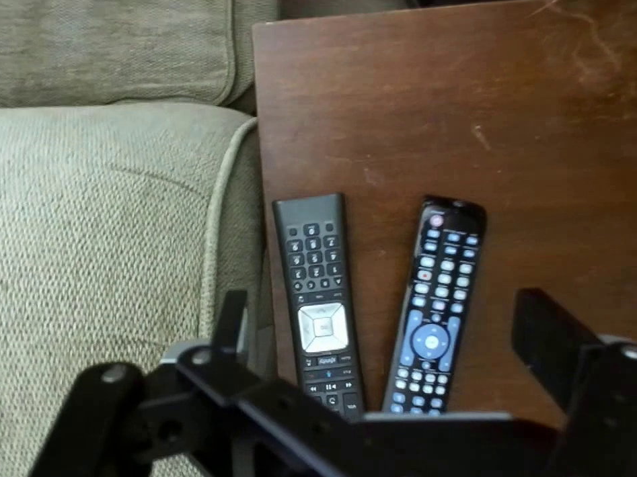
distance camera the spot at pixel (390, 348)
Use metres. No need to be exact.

0.39

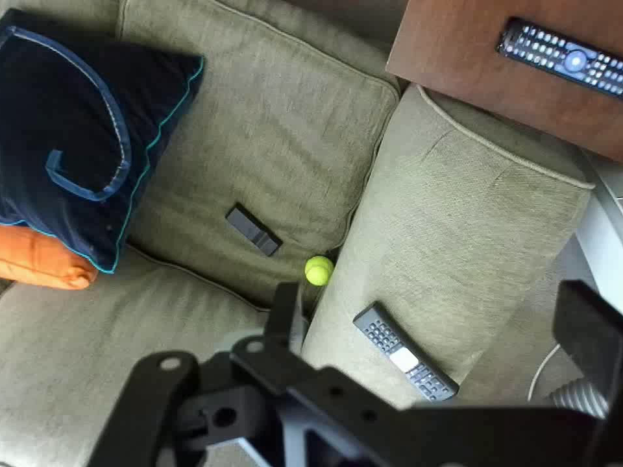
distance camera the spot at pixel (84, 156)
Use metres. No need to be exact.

0.77

